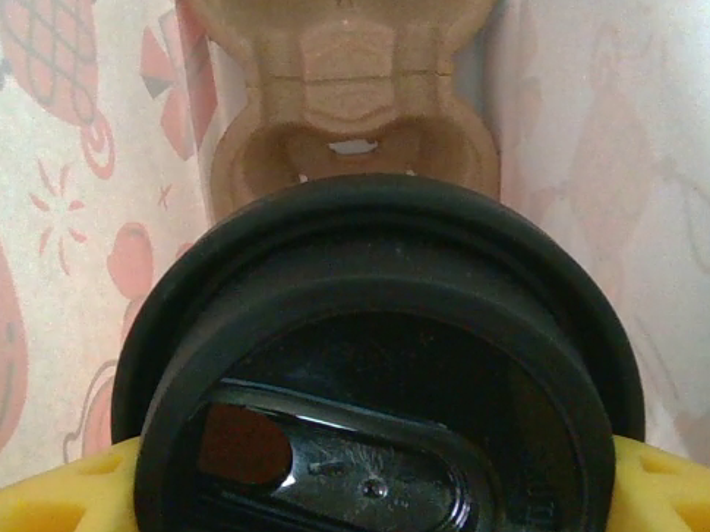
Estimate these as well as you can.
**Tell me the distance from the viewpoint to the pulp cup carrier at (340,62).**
Around 21 cm.

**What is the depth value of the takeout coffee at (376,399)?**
Around 8 cm.

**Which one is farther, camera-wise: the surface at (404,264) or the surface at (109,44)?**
The surface at (109,44).

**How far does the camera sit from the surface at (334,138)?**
Around 22 cm.

